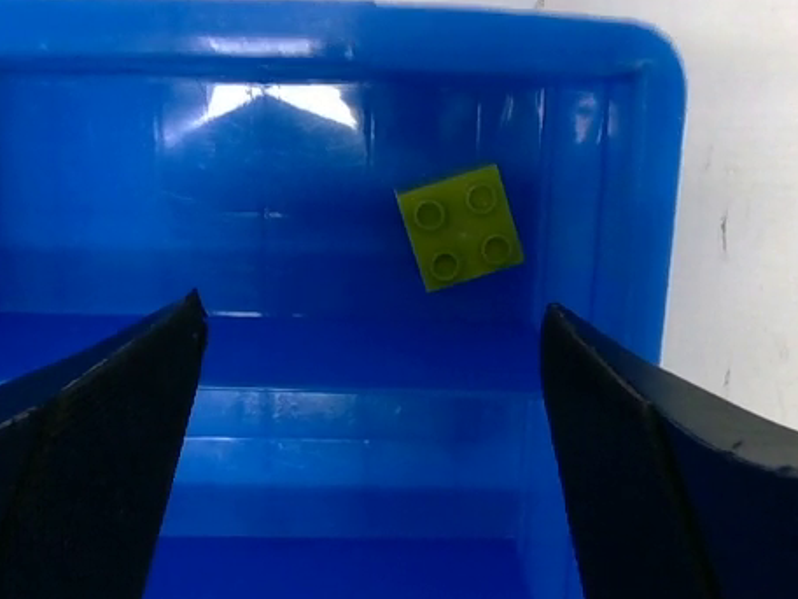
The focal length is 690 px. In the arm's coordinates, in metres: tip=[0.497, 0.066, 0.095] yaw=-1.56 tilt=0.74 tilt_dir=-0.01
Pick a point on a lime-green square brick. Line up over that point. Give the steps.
Lime-green square brick: at (461, 226)
Going straight down, the gripper lands at: (374, 249)
Gap right in the picture ~ 0.027 m
Gap up in the picture ~ 0.010 m
Picture right, in the arm's axes = (cos(yaw), sin(yaw)) = (cos(-1.56), sin(-1.56)) = (0.011, -1.000)
Picture up, in the arm's axes = (-sin(yaw), cos(yaw)) = (1.000, 0.011)
Move = gap right * picture right + gap up * picture up = 0.027 * (0.011, -1.000) + 0.010 * (1.000, 0.011) = (0.010, -0.027) m
New position = tip + move = (0.497, 0.066) + (0.010, -0.027) = (0.507, 0.039) m
Distance to move = sqrt(0.010**2 + (-0.027)**2) = 0.029 m
Lined up before moving (within 0.02 m)? 0.029 >= 0.02, so no
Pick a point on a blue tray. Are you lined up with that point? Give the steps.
Blue tray: at (608, 51)
Going straight down, the gripper lands at: (374, 249)
Gap right in the picture ~ 0.050 m
Gap up in the picture ~ 0.055 m
Picture right, in the arm's axes = (cos(yaw), sin(yaw)) = (cos(-1.56), sin(-1.56)) = (0.011, -1.000)
Picture up, in the arm's axes = (-sin(yaw), cos(yaw)) = (1.000, 0.011)
Move = gap right * picture right + gap up * picture up = 0.050 * (0.011, -1.000) + 0.055 * (1.000, 0.011) = (0.056, -0.049) m
New position = tip + move = (0.497, 0.066) + (0.056, -0.049) = (0.553, 0.017) m
Distance to move = sqrt(0.056**2 + (-0.049)**2) = 0.074 m
Lined up (within 0.02 m)? 0.074 >= 0.02, so no
